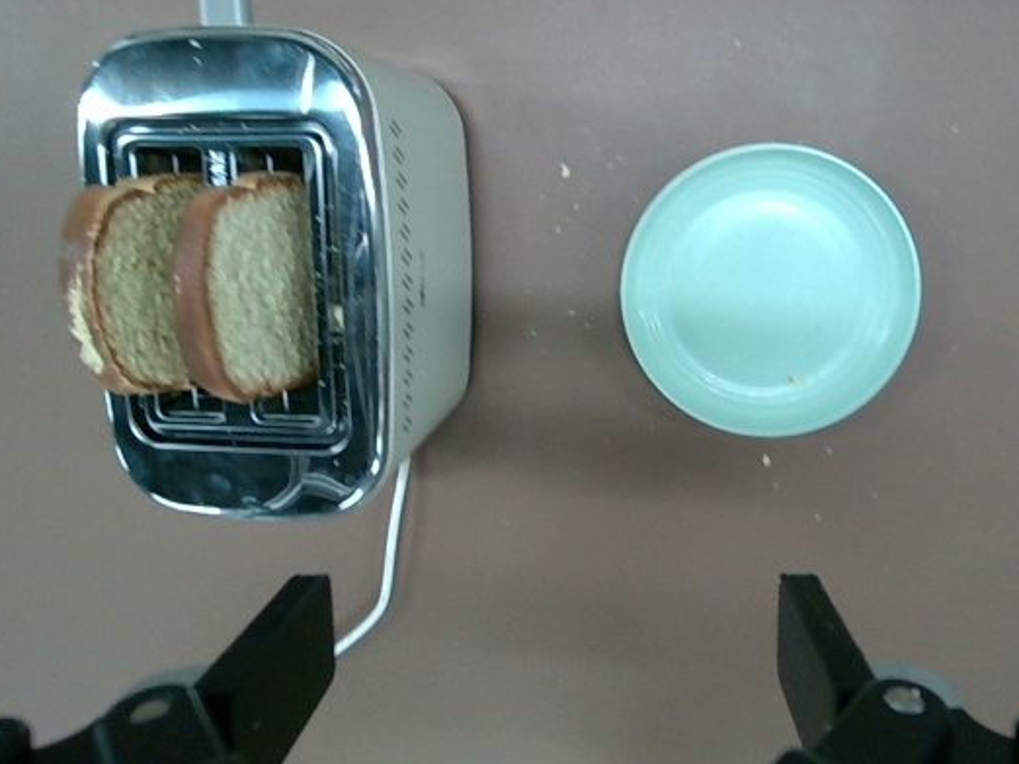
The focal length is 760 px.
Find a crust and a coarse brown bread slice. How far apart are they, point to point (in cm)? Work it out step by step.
Crust: pixel (194, 305), depth ≈ 32.5 cm
Coarse brown bread slice: pixel (244, 303), depth ≈ 34.8 cm
Difference in the image plane ≈ 1.1 cm
Depth difference = 34.8 - 32.5 = 2.3 cm
Total distance = sqrt(difference in the image plane^2 + depth difference^2) = sqrt(1.1^2 + 2.3^2) = 2.5 cm
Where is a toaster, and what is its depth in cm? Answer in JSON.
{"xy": [223, 98], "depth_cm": 35.4}
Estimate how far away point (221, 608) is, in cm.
61.5
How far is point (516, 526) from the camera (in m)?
0.58
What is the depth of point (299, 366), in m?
0.39
